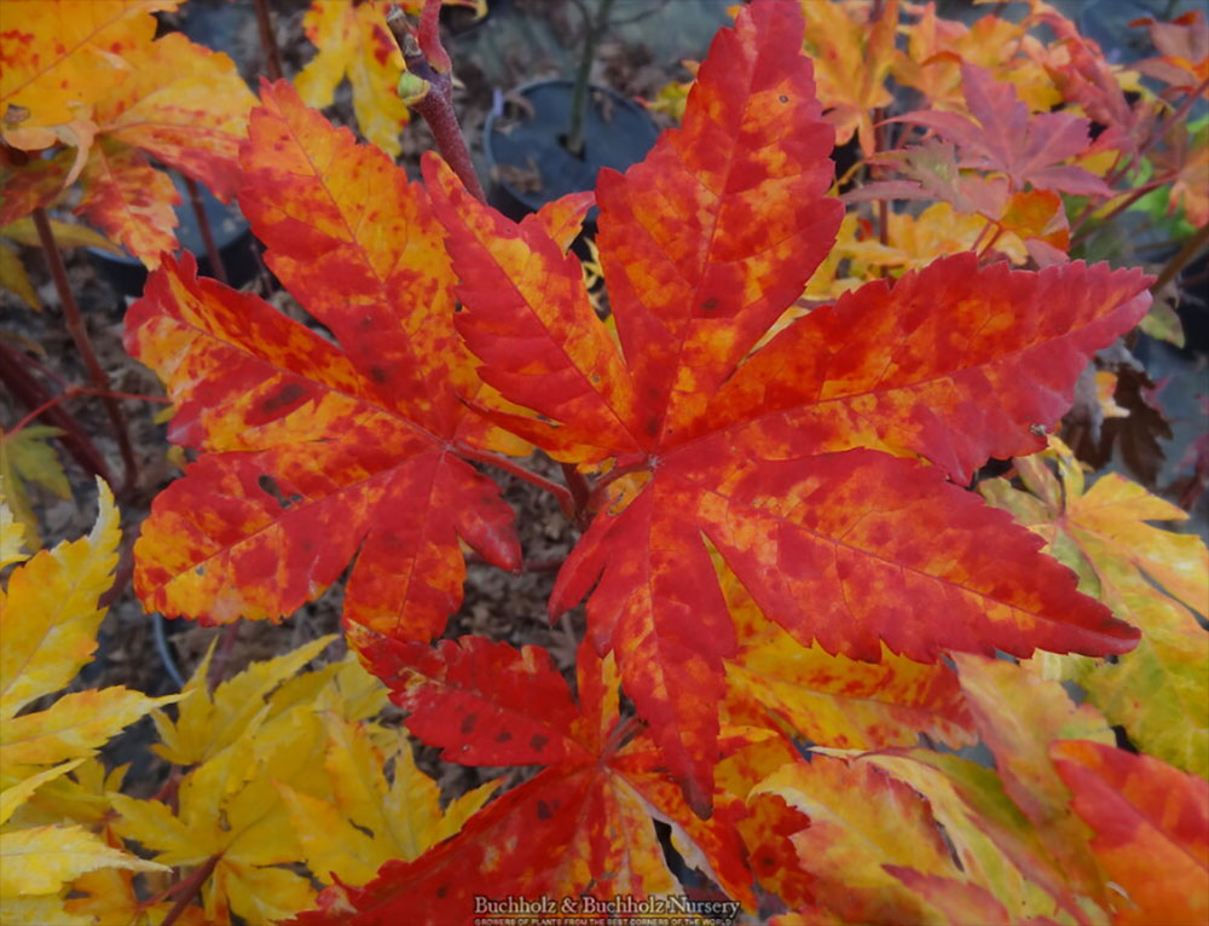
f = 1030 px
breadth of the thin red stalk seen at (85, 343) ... 0.004 metres
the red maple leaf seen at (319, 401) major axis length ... 0.101 metres
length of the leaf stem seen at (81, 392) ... 0.043 metres
